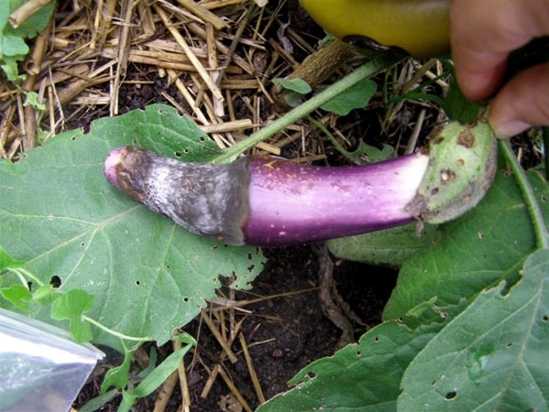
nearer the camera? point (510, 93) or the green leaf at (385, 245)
point (510, 93)
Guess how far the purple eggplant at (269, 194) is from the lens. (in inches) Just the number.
14.1
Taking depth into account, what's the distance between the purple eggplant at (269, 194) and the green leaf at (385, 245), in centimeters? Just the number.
7.8
